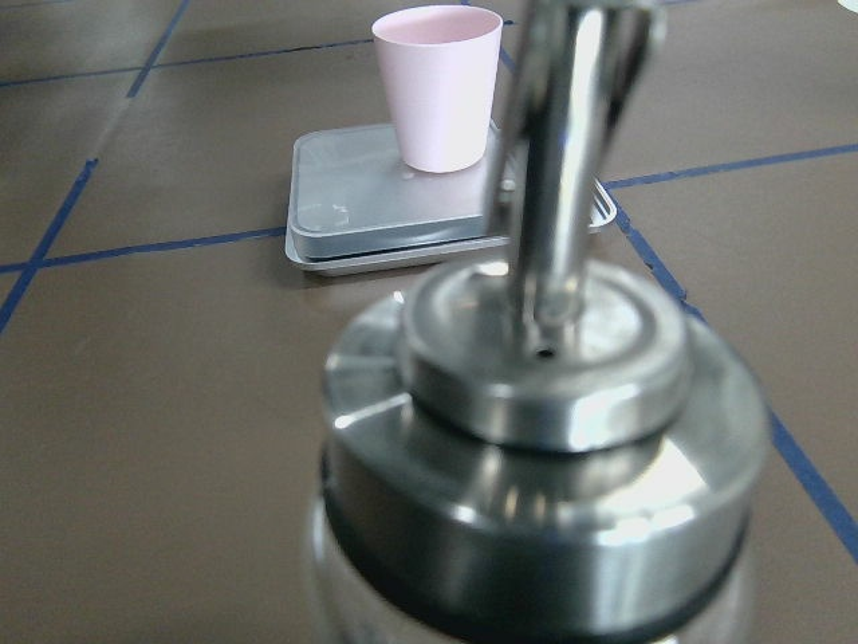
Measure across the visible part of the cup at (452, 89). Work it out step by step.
Physical size ≈ 6.4 cm
Edge pixels: (385, 89), (494, 89)
Size in pixels = 494 − 385 = 109 px
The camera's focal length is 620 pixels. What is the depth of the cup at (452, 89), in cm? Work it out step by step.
Distance from the camera = focal length × physical size ÷ size in pixels = 620 × 6.4 ÷ 109 = 36.4 cm
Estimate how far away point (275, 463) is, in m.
0.283
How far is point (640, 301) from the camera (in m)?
0.202
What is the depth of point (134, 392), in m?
0.325
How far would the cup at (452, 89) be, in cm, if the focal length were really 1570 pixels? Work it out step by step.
Distance from the camera = focal length × physical size ÷ size in pixels = 1570 × 6.4 ÷ 109 = 92.2 cm
